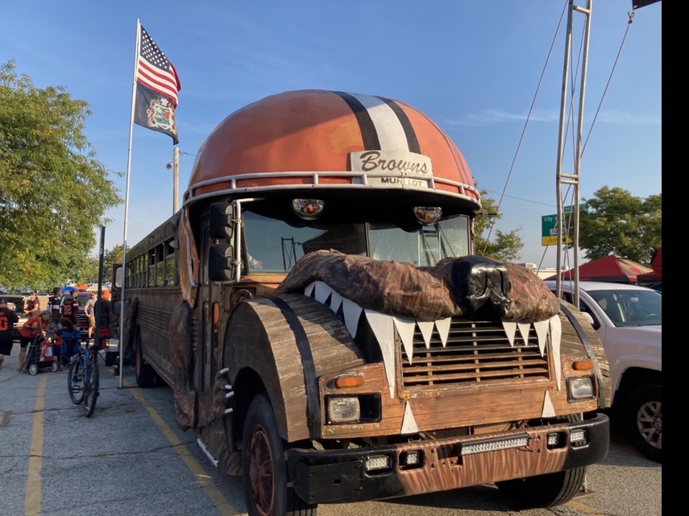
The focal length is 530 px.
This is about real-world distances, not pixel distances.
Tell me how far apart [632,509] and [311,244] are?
10.8 feet

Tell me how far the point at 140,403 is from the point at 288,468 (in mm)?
6153

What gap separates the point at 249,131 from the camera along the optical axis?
460 centimetres

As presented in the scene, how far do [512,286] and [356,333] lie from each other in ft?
3.22

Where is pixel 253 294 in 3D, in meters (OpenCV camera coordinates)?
(-0.74, 0.29, 4.25)

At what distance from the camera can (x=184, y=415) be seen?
504cm

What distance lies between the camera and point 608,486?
4802 mm

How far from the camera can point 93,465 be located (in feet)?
17.1

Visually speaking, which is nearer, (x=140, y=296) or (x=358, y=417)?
(x=358, y=417)

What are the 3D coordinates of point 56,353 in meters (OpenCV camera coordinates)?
(-7.04, 2.34, 12.59)

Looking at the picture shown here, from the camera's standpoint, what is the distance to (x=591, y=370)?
3.54 metres

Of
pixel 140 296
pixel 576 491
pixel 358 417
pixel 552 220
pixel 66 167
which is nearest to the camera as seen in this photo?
pixel 358 417

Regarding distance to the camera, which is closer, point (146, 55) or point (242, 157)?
point (242, 157)

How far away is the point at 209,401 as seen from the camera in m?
4.42

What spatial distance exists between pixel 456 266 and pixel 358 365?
81 centimetres

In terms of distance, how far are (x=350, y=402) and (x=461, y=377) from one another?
0.70m

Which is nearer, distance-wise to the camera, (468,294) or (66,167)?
(468,294)

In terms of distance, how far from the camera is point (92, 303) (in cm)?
1702

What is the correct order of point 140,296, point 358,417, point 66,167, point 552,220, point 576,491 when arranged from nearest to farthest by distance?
point 358,417
point 576,491
point 140,296
point 552,220
point 66,167

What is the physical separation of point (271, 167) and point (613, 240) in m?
33.2

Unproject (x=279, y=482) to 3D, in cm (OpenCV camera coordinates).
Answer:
(-38, 129, 303)

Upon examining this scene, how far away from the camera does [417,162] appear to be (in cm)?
463

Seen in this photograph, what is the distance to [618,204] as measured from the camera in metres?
33.8
